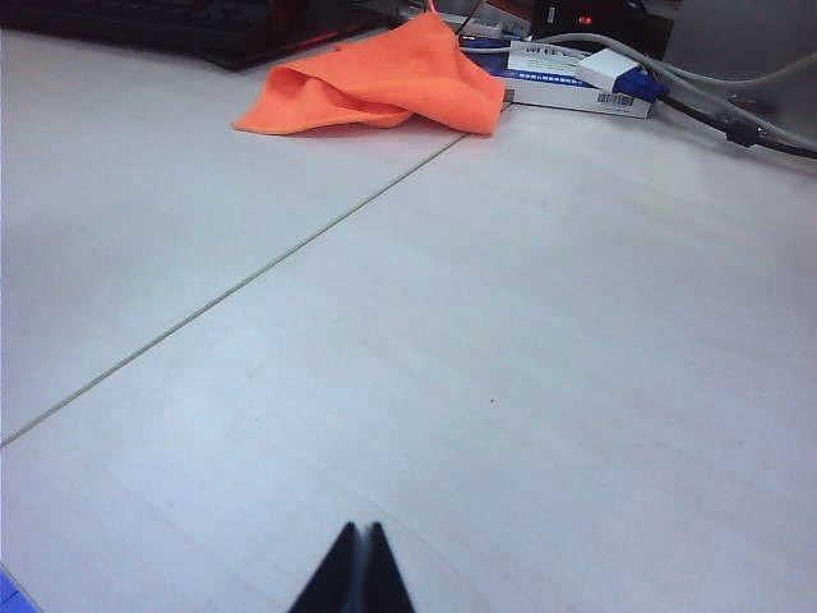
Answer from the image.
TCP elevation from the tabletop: 140 mm
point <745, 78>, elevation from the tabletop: 41 mm
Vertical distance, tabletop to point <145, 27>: 27 mm
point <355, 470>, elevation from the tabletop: 0 mm
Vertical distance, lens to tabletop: 233 mm
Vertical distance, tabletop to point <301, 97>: 16 mm
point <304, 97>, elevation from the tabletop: 19 mm
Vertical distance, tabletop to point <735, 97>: 25 mm
